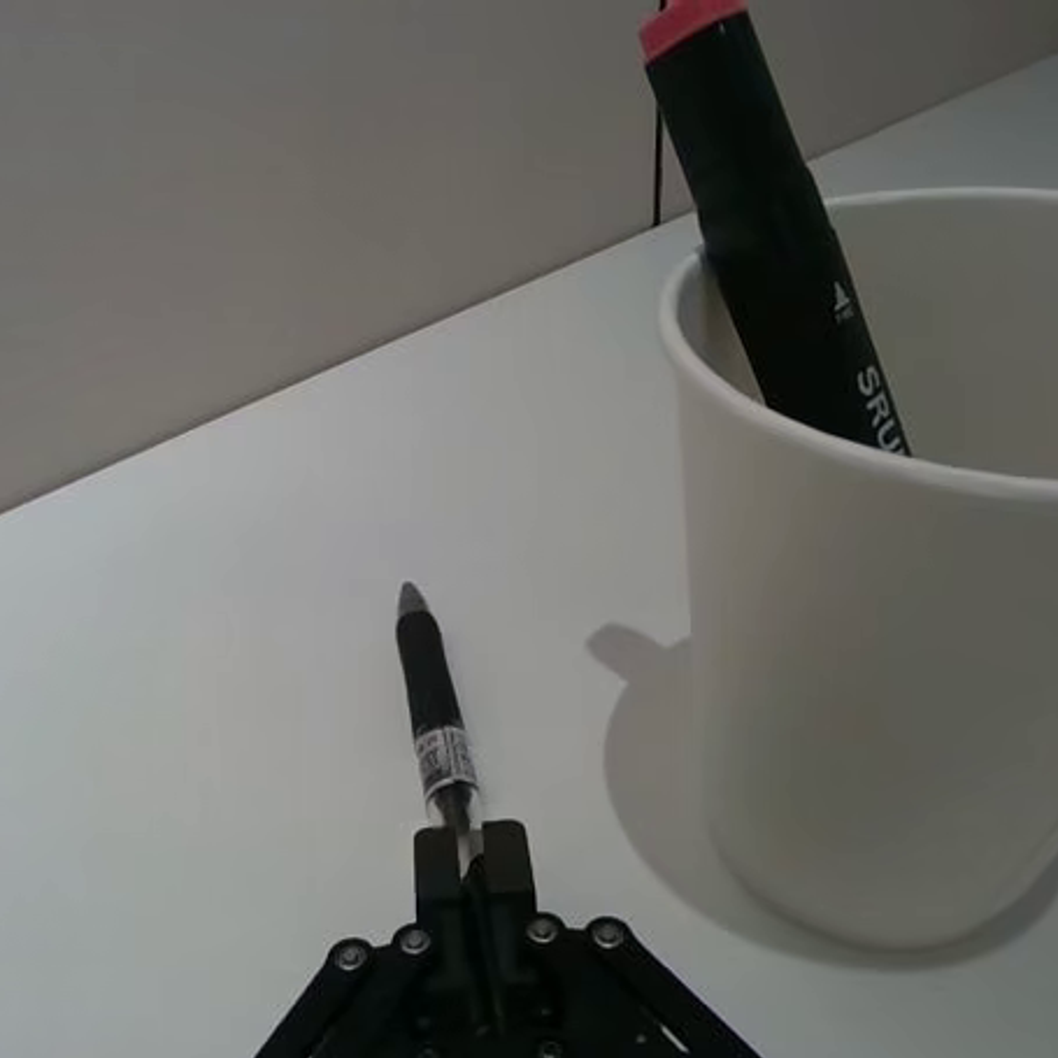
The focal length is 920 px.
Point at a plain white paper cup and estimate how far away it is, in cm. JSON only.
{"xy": [896, 698], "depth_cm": 12.2}
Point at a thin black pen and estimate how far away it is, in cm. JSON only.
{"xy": [433, 708], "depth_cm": 22.4}
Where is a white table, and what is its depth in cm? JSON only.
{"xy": [36, 887], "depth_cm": 21.2}
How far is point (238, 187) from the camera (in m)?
0.327
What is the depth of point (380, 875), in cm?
20.8
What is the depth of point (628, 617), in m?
0.259
